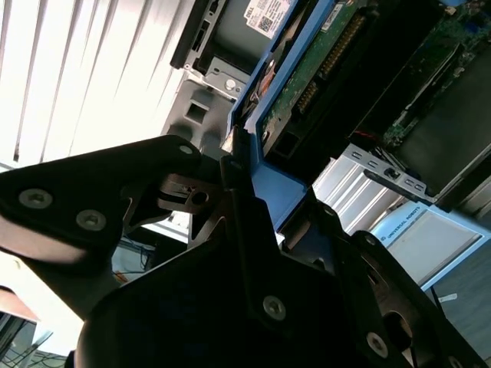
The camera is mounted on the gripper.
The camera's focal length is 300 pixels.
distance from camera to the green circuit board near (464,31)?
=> Estimated at 40.1 cm.
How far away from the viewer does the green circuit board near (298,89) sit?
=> 12.7 cm from the camera.
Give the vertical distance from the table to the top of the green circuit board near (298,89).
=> It reaches 33.9 cm.
